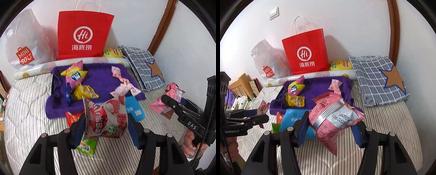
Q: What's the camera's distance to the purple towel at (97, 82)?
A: 34.0 cm
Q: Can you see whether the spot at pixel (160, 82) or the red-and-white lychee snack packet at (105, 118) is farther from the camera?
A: the spot at pixel (160, 82)
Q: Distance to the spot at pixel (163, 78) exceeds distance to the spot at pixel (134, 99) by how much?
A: 20.7 cm
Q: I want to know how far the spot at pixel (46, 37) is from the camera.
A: 24.8 cm
